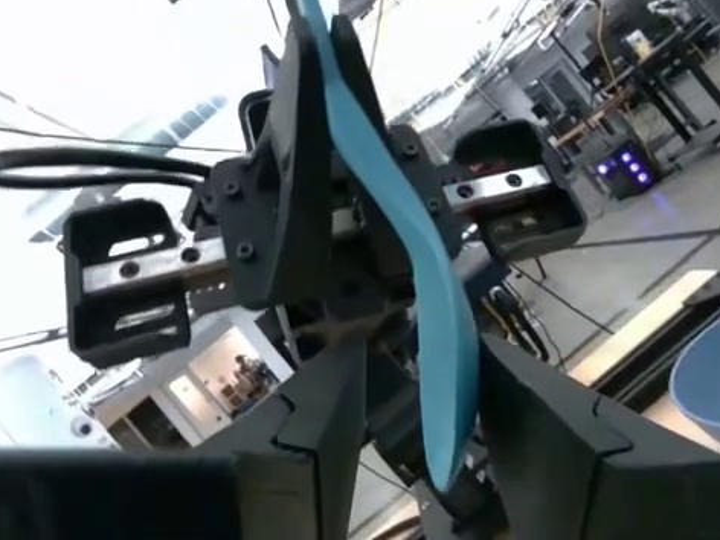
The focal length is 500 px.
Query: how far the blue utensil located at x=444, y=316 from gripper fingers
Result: roughly 1.6 centimeters
